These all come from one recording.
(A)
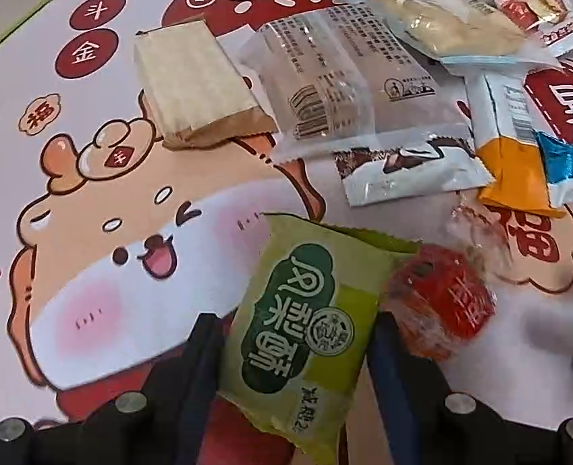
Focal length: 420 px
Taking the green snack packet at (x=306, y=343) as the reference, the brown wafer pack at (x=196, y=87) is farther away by 125 millimetres.
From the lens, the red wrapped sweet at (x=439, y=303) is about 155 millimetres away.
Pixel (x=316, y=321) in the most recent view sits 112 millimetres from the camera.
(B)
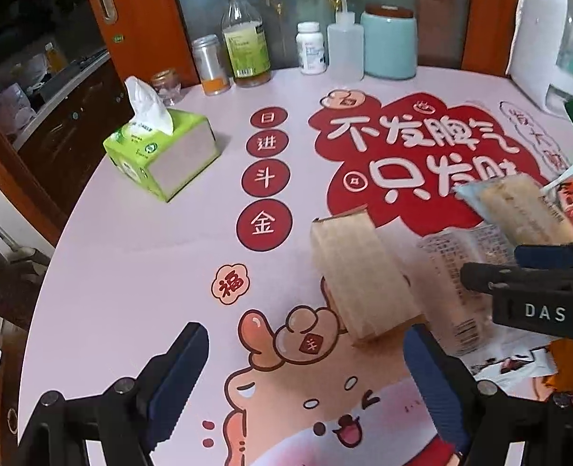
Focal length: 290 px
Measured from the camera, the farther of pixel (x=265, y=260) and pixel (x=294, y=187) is pixel (x=294, y=187).
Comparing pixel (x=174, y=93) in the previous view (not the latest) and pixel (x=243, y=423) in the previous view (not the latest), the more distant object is pixel (x=174, y=93) in the previous view (not the latest).
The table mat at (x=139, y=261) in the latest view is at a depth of 277 millimetres.
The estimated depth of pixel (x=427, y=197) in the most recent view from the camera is 275 millimetres.
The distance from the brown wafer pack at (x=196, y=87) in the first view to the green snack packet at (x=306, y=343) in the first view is 182 millimetres.
